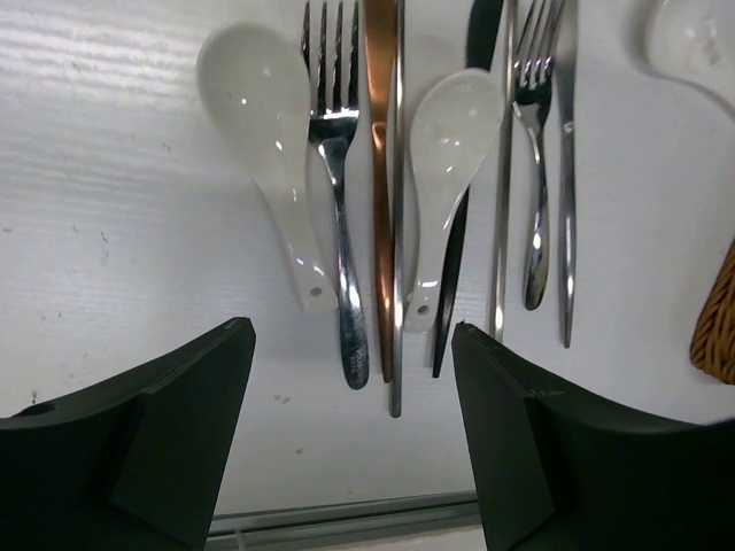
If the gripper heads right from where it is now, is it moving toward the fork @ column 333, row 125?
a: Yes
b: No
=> b
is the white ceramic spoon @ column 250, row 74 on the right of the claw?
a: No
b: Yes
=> a
